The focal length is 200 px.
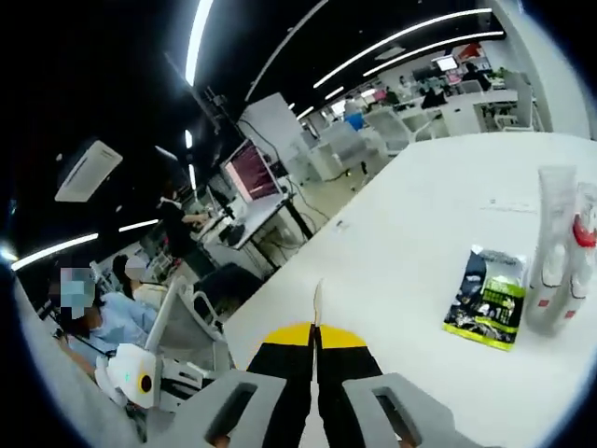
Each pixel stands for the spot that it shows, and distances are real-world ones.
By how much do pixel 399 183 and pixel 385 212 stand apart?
0.546 feet

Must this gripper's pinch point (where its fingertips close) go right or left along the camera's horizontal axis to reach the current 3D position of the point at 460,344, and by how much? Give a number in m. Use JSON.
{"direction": "right", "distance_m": 0.175}

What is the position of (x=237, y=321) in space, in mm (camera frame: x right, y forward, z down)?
(-193, 455, 230)

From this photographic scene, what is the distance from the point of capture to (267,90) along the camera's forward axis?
3605 mm

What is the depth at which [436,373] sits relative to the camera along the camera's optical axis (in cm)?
15.6

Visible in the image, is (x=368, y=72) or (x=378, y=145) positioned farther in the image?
(x=368, y=72)

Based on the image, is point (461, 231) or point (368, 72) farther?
point (368, 72)

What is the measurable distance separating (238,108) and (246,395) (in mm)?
4953

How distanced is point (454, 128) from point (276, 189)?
1996 millimetres

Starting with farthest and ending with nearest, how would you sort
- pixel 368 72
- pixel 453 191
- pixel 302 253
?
pixel 368 72 > pixel 302 253 > pixel 453 191

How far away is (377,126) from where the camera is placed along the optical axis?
5.409 ft

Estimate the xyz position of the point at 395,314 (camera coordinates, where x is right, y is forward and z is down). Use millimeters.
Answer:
(129, 263, 122)

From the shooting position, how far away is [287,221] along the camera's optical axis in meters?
2.003

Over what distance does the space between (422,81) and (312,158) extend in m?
3.657

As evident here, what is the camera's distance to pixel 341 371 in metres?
0.064

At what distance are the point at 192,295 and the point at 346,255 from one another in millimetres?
1144

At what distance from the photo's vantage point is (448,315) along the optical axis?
207mm

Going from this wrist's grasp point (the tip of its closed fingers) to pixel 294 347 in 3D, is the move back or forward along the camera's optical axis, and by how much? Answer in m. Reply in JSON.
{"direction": "back", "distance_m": 0.049}

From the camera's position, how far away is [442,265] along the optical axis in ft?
0.911

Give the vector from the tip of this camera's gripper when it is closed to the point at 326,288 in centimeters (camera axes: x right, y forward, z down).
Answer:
(2.0, 27.0, 5.9)

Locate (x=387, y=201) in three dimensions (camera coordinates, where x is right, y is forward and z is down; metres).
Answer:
(0.227, 0.551, -0.097)

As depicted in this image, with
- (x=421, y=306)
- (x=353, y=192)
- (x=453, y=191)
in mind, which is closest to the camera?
(x=421, y=306)

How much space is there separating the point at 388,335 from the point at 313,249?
0.341 meters

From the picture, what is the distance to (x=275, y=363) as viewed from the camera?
66 mm

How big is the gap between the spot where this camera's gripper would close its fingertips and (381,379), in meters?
0.075

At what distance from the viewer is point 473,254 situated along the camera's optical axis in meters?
0.247

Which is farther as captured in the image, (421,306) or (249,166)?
(249,166)
